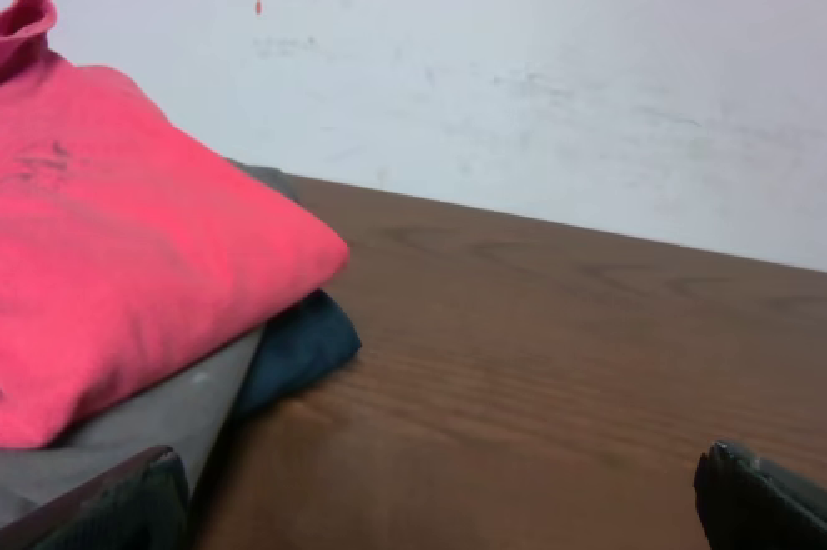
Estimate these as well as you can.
Determine how far the end effector tips are from the grey garment at (157, 422). [cm] Leave out the unit.

16.3

How far should the hand move laterally to line up with the T-shirt at (90, 230)? [cm]

left by 15.2

what's the forward distance to the T-shirt at (90, 230) from the fingertips along the tool axis
[cm] Leave out the unit.

14.6

